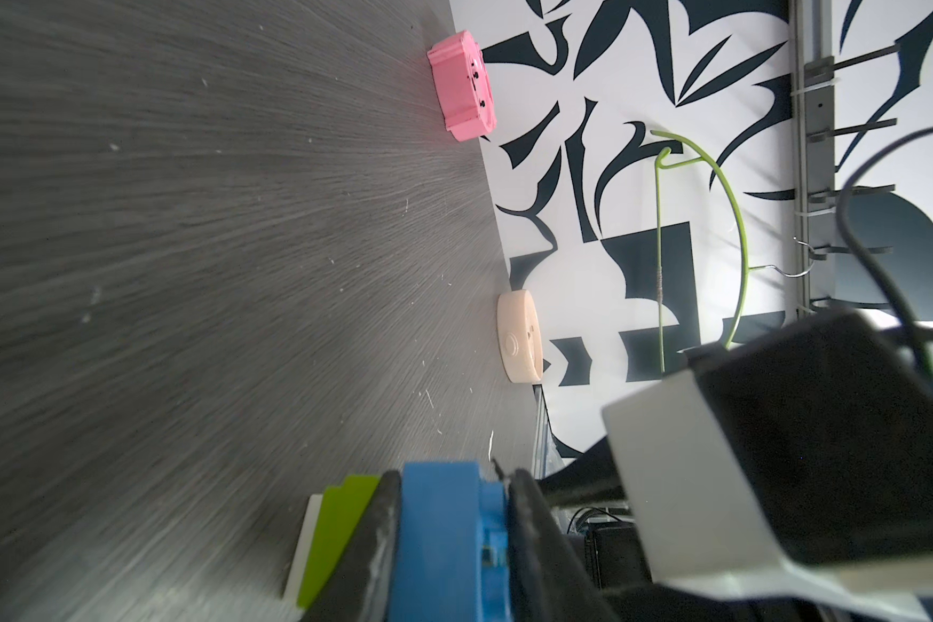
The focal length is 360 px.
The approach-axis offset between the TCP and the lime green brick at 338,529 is 0.01 m.
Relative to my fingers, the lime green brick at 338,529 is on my left.
